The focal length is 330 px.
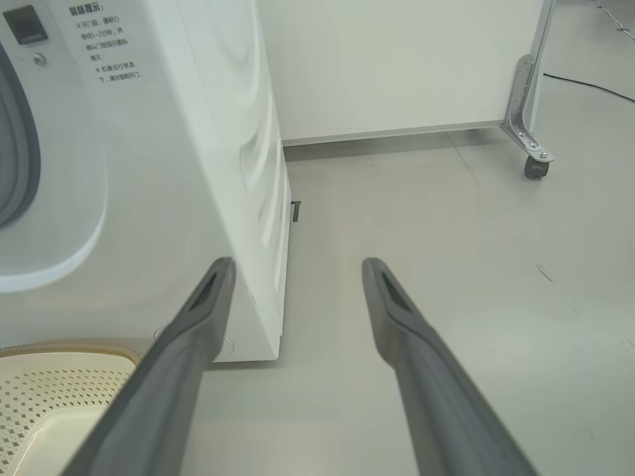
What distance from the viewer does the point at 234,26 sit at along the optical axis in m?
0.422

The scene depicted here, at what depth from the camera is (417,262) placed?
655mm

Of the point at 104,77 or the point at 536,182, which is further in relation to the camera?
the point at 536,182

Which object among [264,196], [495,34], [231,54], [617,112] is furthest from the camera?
[617,112]

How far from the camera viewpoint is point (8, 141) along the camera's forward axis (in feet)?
0.826

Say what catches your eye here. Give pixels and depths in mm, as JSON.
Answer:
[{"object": "washing machine", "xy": [179, 164], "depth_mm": 261}]

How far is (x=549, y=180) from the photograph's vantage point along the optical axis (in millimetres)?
816

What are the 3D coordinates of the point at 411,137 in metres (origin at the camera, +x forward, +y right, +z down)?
(1.032, 0.276, -0.300)

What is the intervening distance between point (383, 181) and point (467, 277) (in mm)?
355

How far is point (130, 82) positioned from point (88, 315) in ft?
1.024

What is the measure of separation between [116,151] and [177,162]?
0.159 feet

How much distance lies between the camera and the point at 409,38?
0.755m

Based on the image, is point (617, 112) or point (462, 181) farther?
point (617, 112)

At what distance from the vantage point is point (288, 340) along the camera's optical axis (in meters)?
0.539

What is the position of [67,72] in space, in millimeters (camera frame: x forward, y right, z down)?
(226, -182, -122)

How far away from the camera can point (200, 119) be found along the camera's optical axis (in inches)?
10.22

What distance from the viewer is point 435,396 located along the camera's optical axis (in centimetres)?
7.4

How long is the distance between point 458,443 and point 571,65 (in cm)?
172.9
